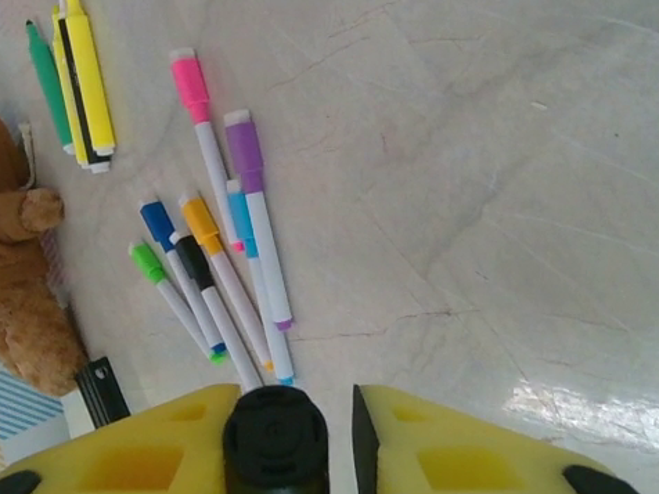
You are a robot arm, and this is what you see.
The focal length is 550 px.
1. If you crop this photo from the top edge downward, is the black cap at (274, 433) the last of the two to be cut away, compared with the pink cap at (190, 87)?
yes
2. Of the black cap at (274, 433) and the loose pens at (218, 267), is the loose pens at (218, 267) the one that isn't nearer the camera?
yes
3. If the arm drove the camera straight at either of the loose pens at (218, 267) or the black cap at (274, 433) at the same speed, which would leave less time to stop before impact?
the black cap
